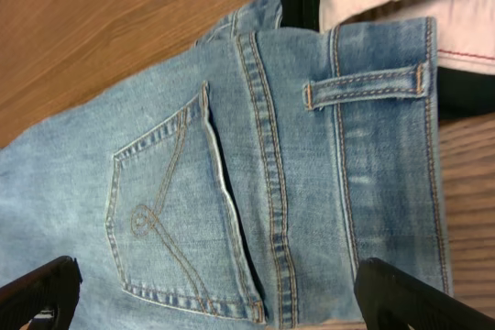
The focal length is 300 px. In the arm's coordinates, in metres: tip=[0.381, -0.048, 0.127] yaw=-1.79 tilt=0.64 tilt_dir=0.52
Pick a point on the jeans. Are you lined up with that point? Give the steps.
Jeans: pixel (194, 214)
Where the gripper would land if lowered vertically: (290, 224)
Offset right in the picture ≈ -0.076 m
Offset up in the picture ≈ 0.000 m
Picture right, in the arm's axes = (cos(yaw), sin(yaw)) = (cos(-1.79), sin(-1.79)) = (-0.217, -0.976)
Picture up, in the arm's axes = (-sin(yaw), cos(yaw)) = (0.976, -0.217)
Move = offset right × picture right + offset up × picture up = -0.076 × (-0.217, -0.976) + 0.000 × (0.976, -0.217) = (0.016, 0.074) m
Target = tip + move = (0.381, -0.048) + (0.016, 0.074) = (0.397, 0.026) m
Distance to move = √(0.016² + 0.074²) = 0.076 m
Lined up (within 0.02 m)? 0.076 ≥ 0.02, so no
